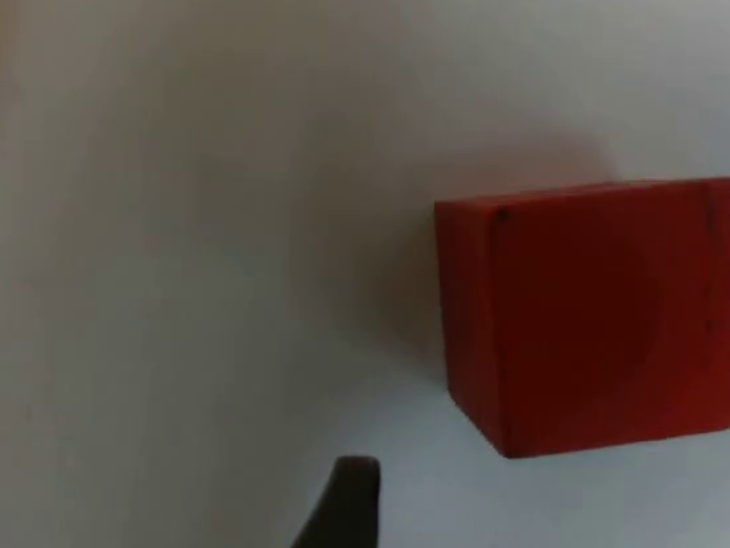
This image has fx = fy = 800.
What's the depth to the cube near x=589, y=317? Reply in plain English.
Estimated at 15.7cm.
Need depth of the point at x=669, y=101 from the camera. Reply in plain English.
It's about 20.7cm away.
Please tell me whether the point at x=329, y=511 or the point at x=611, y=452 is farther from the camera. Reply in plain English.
The point at x=611, y=452, by depth.
